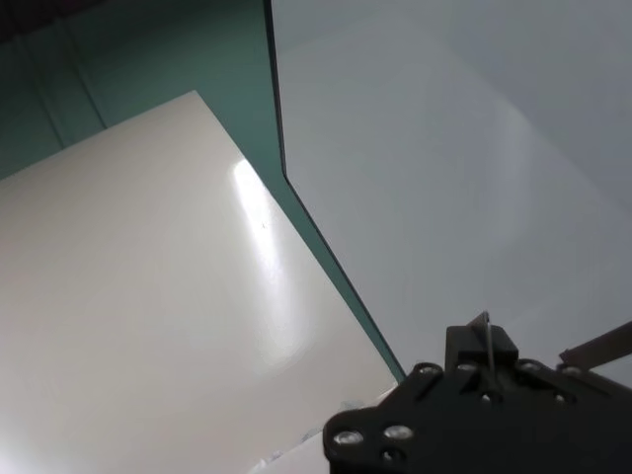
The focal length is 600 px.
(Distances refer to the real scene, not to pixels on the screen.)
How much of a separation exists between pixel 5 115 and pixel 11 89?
0.090m

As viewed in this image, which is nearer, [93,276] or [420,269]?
[420,269]

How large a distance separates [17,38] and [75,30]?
18.3 cm

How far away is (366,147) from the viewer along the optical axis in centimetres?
56.2

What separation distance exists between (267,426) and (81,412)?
0.406 metres

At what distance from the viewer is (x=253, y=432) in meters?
1.187

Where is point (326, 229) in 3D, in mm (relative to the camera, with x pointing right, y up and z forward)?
(3, 23, 892)

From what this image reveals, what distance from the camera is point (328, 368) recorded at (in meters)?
1.242

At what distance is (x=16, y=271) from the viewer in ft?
4.941

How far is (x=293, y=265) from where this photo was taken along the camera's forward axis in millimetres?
1406

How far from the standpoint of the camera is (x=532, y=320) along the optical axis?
16.55 inches

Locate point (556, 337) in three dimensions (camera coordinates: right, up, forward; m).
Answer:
(0.154, -0.061, 0.401)

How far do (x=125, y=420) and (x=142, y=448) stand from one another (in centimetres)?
7.6

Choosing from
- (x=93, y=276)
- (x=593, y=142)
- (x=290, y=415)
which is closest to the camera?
(x=593, y=142)

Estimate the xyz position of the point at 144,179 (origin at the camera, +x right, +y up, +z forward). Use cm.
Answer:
(-48.4, 17.7, 161.7)

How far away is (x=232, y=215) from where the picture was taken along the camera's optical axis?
4.955 ft

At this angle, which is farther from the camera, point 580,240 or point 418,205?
point 418,205

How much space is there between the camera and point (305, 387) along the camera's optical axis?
4.017ft

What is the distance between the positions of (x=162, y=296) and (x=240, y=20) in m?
0.993

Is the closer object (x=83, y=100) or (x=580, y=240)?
(x=580, y=240)

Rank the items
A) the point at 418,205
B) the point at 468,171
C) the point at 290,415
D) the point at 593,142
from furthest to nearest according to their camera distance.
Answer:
1. the point at 290,415
2. the point at 418,205
3. the point at 468,171
4. the point at 593,142

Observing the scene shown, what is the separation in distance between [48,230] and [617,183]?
1539 mm

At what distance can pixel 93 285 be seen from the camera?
1445 mm
